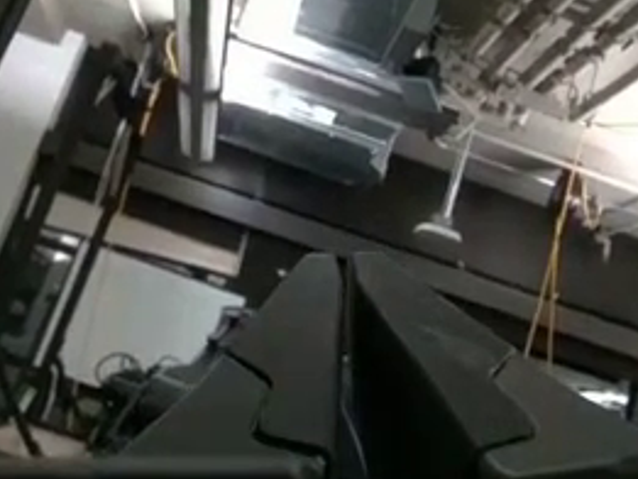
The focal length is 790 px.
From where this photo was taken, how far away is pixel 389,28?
10.4 feet

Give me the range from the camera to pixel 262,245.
16.2 feet

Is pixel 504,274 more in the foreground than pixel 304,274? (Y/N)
N

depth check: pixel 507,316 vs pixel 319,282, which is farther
pixel 507,316

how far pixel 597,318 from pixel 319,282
17.5 feet

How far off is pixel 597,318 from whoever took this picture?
16.8 feet

